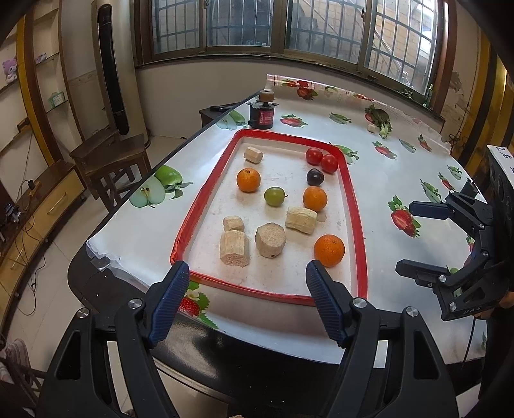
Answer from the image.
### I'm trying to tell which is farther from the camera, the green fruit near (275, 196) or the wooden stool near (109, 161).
the wooden stool

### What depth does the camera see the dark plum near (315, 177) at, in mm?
289 mm

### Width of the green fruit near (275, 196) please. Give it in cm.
2.8 cm

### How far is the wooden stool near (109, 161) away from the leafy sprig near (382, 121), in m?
1.259 m

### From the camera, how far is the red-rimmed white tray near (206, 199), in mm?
255 mm

